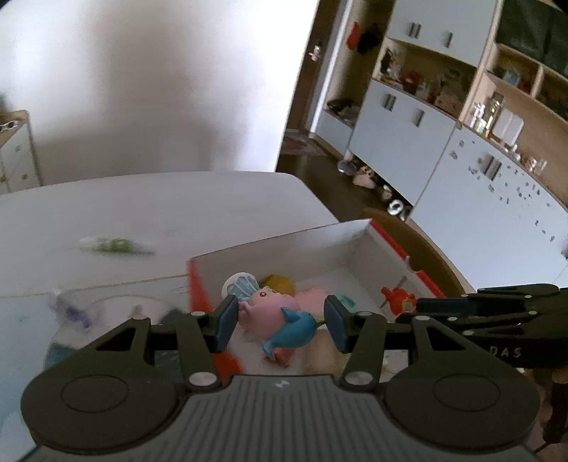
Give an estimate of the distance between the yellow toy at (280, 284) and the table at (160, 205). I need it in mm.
289 mm
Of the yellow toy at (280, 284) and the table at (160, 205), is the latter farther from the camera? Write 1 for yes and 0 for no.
1
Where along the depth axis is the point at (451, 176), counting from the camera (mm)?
1595 mm
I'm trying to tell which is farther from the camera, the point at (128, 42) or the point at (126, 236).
the point at (128, 42)
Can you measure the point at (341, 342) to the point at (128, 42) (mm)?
1199 mm
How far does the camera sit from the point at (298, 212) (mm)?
549 mm
